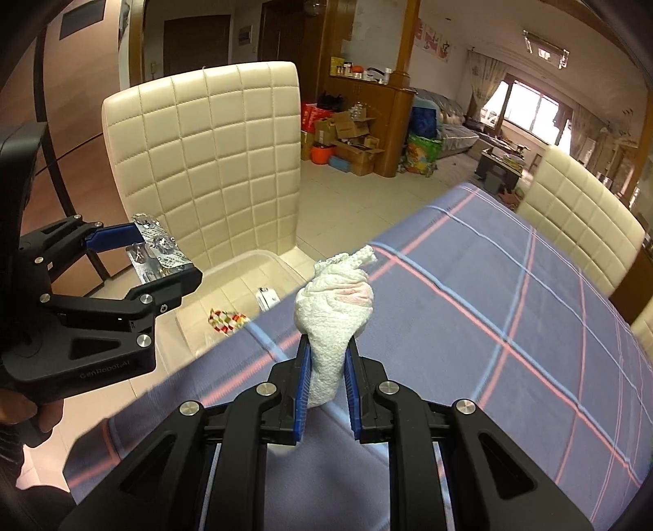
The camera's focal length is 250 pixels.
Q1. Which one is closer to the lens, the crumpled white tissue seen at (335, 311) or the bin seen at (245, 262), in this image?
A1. The crumpled white tissue.

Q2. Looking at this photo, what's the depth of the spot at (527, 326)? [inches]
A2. 8.8 inches.

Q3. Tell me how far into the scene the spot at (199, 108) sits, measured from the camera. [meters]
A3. 0.318 meters.

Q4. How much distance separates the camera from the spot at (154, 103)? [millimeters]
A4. 253 millimeters.

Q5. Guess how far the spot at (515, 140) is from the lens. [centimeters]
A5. 364.0 centimeters.

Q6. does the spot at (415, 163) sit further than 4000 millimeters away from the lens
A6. No.

